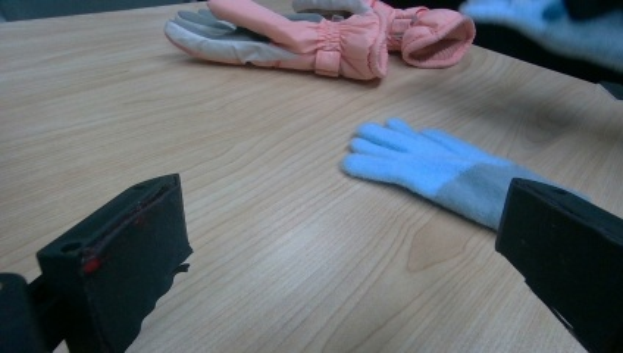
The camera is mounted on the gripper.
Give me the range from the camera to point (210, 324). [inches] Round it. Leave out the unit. 5
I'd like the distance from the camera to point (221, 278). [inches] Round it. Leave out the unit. 5
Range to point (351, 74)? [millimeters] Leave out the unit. 289
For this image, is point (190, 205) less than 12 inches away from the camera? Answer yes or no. yes
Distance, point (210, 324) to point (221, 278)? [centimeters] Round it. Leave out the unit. 2
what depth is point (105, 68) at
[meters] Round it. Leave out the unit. 0.28
